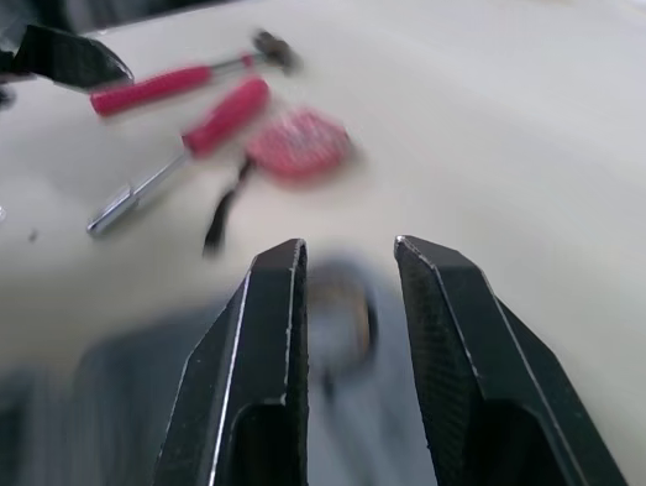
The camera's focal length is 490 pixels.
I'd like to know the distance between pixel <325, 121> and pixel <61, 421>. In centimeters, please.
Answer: 25.5 cm
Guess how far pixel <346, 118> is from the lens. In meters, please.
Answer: 0.350 m
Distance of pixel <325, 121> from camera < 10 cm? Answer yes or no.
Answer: No
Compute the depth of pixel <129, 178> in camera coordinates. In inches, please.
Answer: 11.9 in
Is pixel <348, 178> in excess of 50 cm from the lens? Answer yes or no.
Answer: No
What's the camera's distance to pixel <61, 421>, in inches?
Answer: 6.5 in
